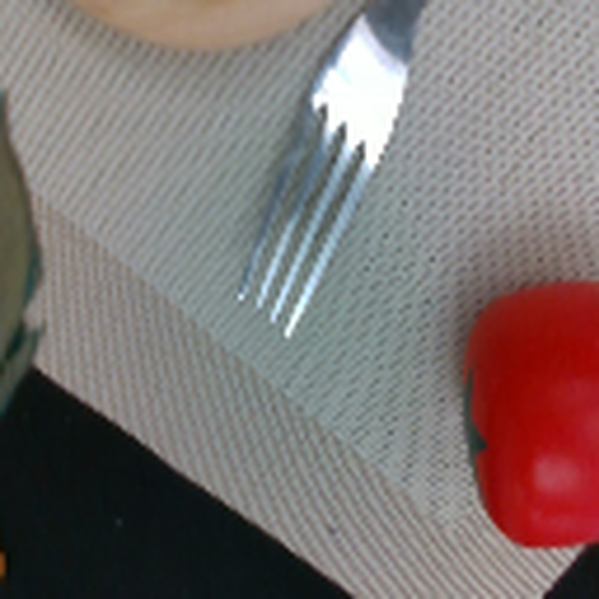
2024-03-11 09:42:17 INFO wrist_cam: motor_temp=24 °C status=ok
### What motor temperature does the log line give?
The log line gives a motor temperature of 24 °C.

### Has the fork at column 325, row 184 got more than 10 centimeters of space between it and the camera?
yes

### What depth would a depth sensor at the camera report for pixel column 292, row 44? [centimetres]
14.3 centimeters

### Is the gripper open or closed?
Can't tell from this photo

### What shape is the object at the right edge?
Rounded and slightly boxy

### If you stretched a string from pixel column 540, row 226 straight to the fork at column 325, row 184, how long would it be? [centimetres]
6.2 centimeters

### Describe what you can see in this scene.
A metal fork lies on a pale woven mat or cloth, with a shiny red object at the right edge. A greenish object is partly in view on the left, and part of a tan, rounded object shows at the top. The lower left corner is black.

